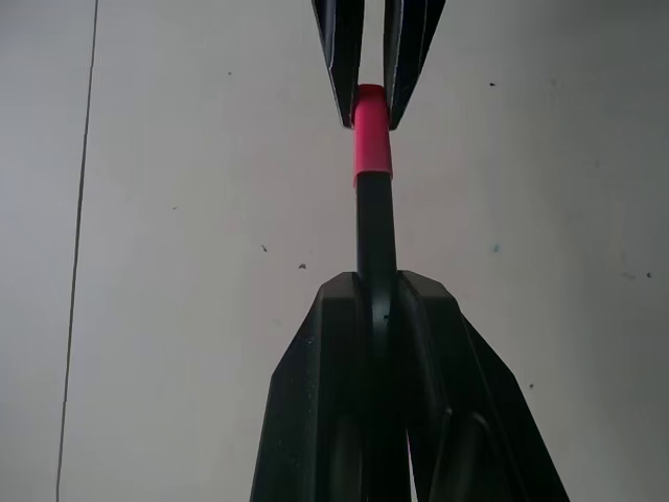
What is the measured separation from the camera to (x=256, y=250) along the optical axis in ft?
0.61

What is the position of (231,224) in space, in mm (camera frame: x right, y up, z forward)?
(-49, 13, 195)

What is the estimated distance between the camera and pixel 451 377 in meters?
0.06

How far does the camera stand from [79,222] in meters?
0.22

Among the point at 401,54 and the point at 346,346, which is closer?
the point at 346,346

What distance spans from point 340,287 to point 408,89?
0.06 m

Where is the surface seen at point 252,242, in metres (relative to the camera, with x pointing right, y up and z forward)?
(-0.037, 0.005, 0.189)

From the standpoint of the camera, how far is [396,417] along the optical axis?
2.98 inches

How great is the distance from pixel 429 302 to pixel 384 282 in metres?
0.02

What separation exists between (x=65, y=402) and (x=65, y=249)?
0.257 feet

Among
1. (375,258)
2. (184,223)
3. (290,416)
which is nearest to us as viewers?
(290,416)

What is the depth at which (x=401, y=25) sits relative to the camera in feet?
0.32

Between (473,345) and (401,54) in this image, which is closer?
(473,345)

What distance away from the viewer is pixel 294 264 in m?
0.18

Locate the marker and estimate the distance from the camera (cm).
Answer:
(375, 235), 9.5 cm

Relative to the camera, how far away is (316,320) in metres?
0.07

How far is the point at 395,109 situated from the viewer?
113mm

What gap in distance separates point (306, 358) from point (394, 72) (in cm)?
7.6
